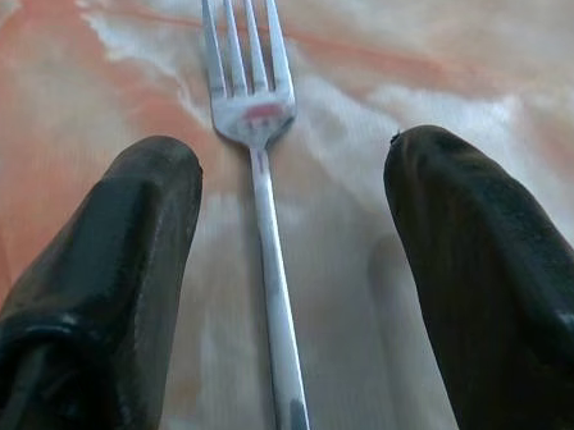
Tell me: the fork seen at column 259, row 211 or the point at column 467, row 420, which is nearer the camera?
Answer: The point at column 467, row 420.
which one closer to camera, the point at column 235, row 95 or the point at column 24, row 5?
Answer: The point at column 235, row 95.
Is it more than 110 millimetres from the camera to the point at column 373, row 22?
Answer: Yep.
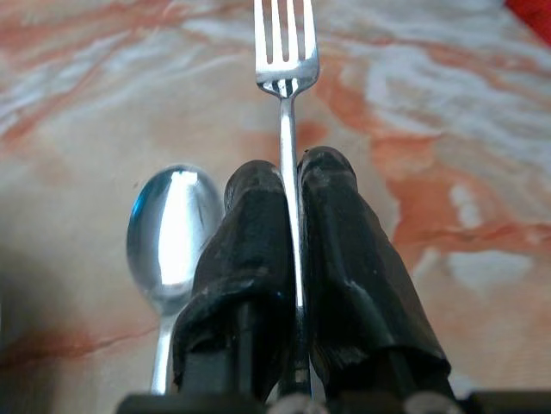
Tell me: the point at column 464, row 190 or the fork seen at column 288, row 75, which is nearer the camera?
Answer: The fork seen at column 288, row 75.
which one closer to camera, the point at column 41, row 251 or the point at column 145, row 120?
Answer: The point at column 41, row 251.
Is it more than 300 millimetres from the camera to the point at column 47, row 285?
Answer: Nope.
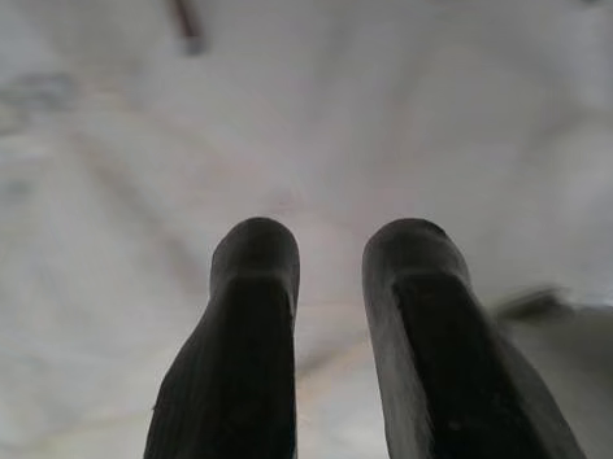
Is it more than 1300 millimetres from the camera to the point at column 192, row 113?
Answer: Nope.
